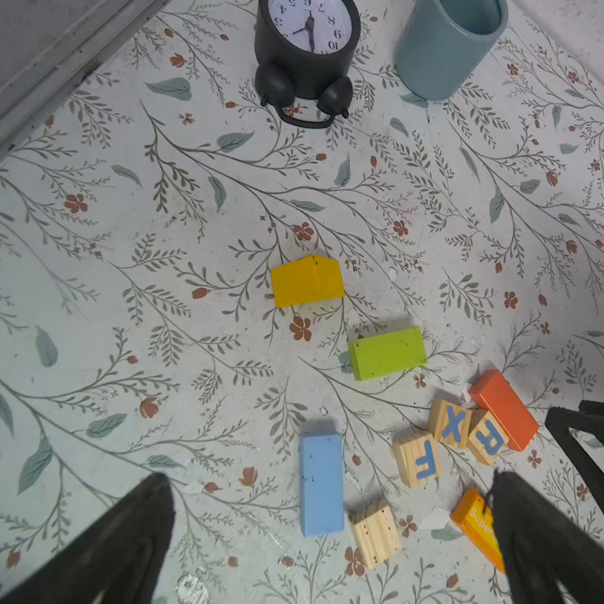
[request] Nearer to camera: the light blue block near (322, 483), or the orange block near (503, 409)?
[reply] The light blue block is in front.
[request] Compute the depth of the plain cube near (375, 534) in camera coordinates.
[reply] The depth is 0.241 meters.
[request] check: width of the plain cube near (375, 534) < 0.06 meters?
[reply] yes
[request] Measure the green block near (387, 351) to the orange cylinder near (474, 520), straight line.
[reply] ~0.140 meters
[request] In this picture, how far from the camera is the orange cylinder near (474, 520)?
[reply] Depth: 0.264 meters.
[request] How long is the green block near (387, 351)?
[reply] Estimated 0.064 meters.
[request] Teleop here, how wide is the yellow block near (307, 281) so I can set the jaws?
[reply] That'd be about 0.032 meters.
